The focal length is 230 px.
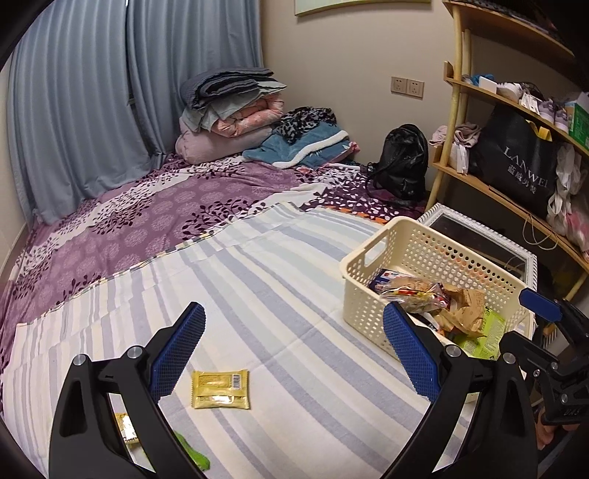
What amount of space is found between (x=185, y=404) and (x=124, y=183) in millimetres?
1319

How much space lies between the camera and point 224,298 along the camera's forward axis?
14.86 inches

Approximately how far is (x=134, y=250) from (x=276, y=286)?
0.531 meters

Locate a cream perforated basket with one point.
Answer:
[372,258]

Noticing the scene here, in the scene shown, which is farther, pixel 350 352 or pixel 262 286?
pixel 262 286

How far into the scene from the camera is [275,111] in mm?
1191

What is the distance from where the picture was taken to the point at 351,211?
0.771m

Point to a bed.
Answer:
[122, 236]

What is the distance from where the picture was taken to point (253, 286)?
39.6cm

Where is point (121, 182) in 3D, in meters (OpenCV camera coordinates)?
(-1.020, -0.351, 1.038)

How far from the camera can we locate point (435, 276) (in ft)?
1.133

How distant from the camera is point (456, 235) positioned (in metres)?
0.515

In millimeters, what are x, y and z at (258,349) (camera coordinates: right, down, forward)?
(-47, 152, 293)

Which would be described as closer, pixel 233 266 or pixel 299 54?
pixel 233 266

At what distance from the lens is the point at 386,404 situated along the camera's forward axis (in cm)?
21.1

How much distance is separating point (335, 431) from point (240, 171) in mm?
1074

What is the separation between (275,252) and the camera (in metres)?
0.479

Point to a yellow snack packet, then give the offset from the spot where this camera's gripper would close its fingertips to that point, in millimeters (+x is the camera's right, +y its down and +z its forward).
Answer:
[220,389], offset (-90, 151, 101)

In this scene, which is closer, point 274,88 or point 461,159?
point 461,159

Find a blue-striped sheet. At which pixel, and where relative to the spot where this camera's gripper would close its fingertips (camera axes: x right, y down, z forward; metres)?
(280,295), offset (-0.020, 0.055, 0.245)

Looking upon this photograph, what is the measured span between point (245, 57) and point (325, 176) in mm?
1174
